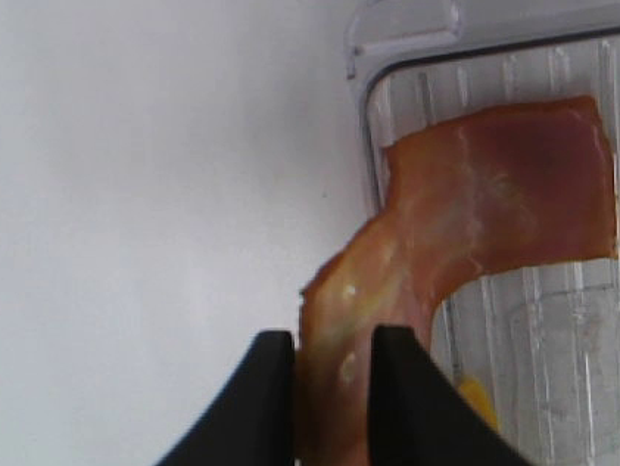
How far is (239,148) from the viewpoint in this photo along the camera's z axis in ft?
0.597

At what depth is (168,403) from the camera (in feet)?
0.675

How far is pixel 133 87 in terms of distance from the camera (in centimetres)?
17.8

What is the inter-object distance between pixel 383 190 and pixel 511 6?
5.4 centimetres

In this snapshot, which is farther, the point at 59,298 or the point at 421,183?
the point at 59,298

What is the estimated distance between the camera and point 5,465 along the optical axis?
212mm

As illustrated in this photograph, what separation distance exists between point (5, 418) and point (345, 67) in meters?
0.134

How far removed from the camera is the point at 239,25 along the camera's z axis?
0.565ft

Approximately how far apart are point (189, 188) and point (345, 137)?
0.042 m

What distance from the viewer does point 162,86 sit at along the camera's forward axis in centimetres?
17.7

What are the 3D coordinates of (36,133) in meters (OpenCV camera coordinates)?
(-0.068, -0.025, 0.182)

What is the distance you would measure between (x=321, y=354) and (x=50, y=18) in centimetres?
11.3

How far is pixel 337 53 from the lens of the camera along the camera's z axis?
0.174 meters

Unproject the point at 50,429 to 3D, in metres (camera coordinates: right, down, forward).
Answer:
(-0.072, 0.054, 0.209)

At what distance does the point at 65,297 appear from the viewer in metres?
0.196

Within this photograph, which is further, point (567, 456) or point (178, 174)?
point (567, 456)

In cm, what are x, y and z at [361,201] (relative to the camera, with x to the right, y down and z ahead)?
(1.3, -0.8, 18.6)

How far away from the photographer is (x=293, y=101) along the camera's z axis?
0.584ft

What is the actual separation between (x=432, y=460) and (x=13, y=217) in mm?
143

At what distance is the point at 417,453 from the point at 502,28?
12.1 centimetres
